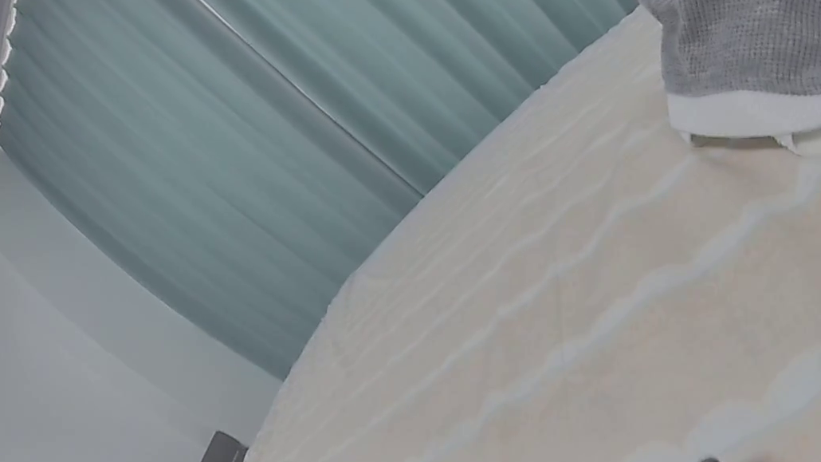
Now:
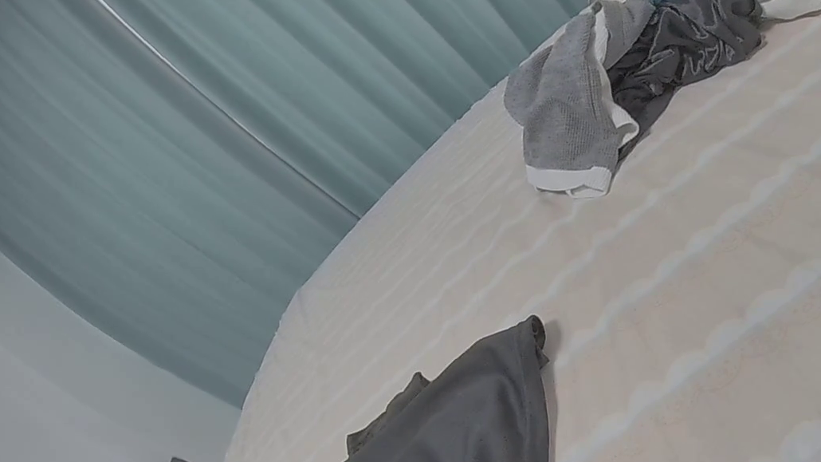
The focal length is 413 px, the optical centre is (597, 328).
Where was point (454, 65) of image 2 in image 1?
[543, 32]
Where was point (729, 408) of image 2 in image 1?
out of view
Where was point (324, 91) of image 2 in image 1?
[393, 55]
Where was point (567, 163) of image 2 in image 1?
[782, 80]
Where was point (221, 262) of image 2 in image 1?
[279, 237]
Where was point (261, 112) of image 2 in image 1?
[323, 78]
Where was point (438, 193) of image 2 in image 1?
[510, 164]
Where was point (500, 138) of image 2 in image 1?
[601, 91]
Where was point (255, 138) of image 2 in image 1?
[317, 105]
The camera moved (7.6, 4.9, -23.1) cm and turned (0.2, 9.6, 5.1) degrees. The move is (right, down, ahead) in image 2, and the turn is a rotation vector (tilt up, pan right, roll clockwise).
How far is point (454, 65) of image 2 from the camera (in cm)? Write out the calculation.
Match in image 1: (543, 32)
Lens distortion: too large to triangulate
Estimated depth ≈ 134.2 cm
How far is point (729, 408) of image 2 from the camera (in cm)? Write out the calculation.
Match in image 1: out of view, so can't triangulate
Estimated depth ≈ 20.0 cm
